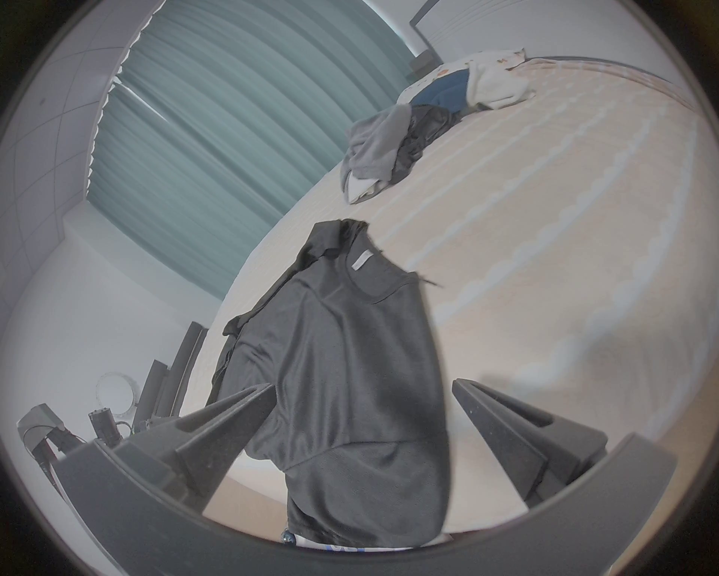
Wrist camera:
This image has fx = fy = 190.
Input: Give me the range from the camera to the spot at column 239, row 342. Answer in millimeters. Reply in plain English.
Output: The camera sees the spot at column 239, row 342 at a depth of 443 millimeters.
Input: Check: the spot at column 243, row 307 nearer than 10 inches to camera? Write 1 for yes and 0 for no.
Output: 0
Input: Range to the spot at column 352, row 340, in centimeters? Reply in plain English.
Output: The z-distance from the camera to the spot at column 352, row 340 is 18.9 centimeters.
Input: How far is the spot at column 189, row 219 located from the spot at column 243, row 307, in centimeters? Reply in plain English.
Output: As the crow flies, the spot at column 189, row 219 to the spot at column 243, row 307 is 179.7 centimeters.
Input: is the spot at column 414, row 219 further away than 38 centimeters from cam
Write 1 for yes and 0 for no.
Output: 0
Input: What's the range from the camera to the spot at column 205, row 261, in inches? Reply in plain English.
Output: From where the picture was taken, the spot at column 205, row 261 is about 75.5 inches away.
